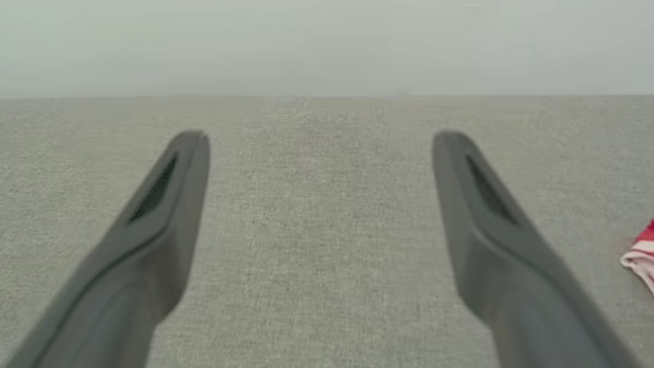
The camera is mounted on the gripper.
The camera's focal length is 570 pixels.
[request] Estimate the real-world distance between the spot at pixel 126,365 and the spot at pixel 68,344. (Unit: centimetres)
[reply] 0.8 cm
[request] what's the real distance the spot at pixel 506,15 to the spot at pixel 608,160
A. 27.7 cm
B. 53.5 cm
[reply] A
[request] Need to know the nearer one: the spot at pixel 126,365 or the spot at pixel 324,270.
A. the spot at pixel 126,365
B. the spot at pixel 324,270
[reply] A
